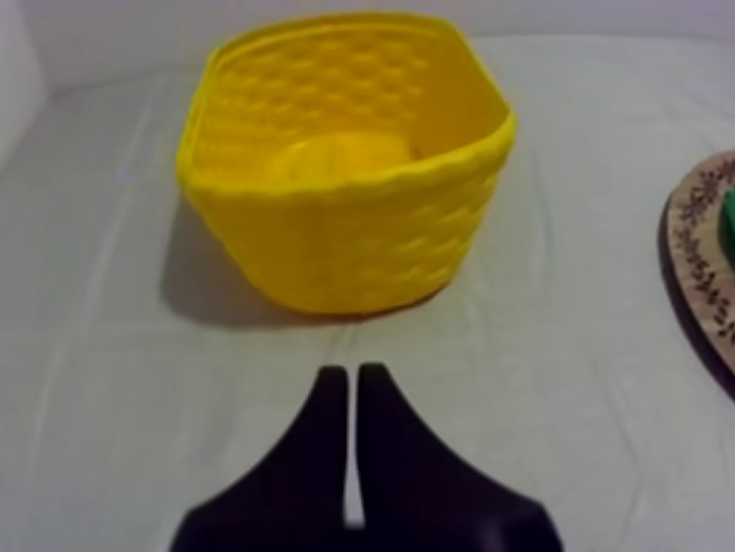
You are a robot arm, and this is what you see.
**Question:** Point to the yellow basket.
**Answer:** x=349, y=235

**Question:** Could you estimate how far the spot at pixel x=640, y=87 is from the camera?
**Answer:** 56.9 cm.

